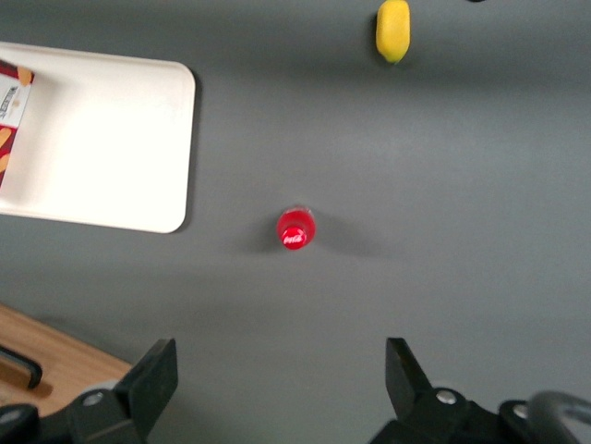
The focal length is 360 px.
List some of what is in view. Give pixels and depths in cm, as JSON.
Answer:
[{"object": "tray", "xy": [102, 139], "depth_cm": 56.5}]

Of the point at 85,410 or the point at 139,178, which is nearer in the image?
the point at 85,410

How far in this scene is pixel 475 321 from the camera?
1.922ft

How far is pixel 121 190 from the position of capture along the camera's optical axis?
57.2 cm

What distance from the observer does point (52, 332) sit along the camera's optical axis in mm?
590

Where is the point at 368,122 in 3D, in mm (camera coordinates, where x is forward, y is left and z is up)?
(557, -108, 156)

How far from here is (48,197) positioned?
574 millimetres

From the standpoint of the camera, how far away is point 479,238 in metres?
0.57

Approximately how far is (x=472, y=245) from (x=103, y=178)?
1.984 ft

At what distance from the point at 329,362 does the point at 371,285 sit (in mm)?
150

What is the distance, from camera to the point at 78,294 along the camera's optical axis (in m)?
0.59

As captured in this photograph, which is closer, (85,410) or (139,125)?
(85,410)

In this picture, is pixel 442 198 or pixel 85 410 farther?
pixel 442 198

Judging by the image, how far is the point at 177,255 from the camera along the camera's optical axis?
0.58m

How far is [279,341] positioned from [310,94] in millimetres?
405

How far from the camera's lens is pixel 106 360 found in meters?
0.59

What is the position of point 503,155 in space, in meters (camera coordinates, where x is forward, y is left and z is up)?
(0.559, -0.323, 0.105)

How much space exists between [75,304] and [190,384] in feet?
0.78
